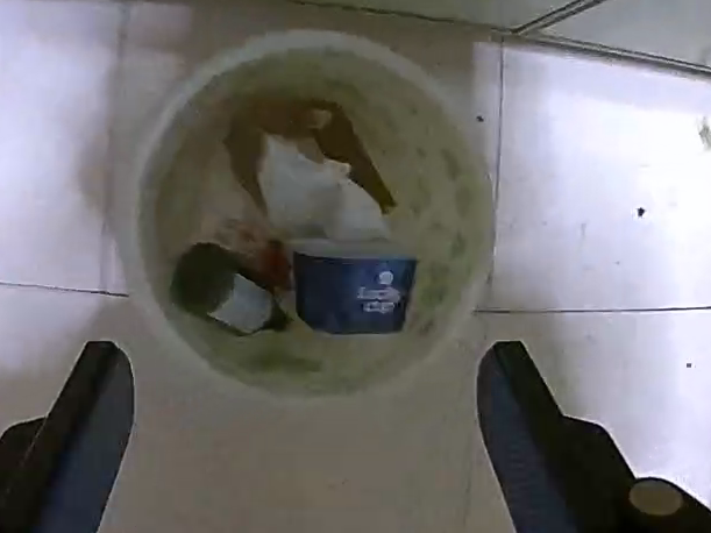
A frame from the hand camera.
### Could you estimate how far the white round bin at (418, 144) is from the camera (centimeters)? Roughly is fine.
39 cm

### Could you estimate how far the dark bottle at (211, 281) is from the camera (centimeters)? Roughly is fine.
40 cm

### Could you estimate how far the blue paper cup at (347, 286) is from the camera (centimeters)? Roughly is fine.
38 cm

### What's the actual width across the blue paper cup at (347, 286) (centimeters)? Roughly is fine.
6 cm

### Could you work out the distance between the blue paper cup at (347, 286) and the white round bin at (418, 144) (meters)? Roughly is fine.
0.09 m

